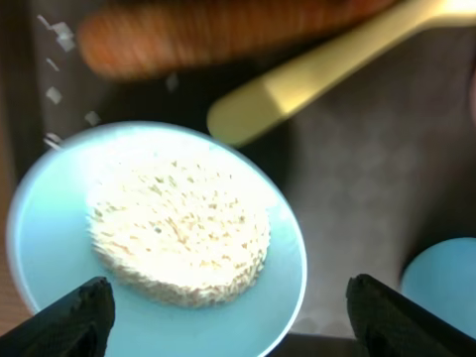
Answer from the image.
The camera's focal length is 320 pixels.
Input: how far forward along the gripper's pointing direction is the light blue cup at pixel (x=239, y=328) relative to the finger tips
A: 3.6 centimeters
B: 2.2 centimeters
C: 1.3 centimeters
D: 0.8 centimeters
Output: A
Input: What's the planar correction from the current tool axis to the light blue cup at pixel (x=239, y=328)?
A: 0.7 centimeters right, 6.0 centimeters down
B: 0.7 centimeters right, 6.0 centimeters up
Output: A
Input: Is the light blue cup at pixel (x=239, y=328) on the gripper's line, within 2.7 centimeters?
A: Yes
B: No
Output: B
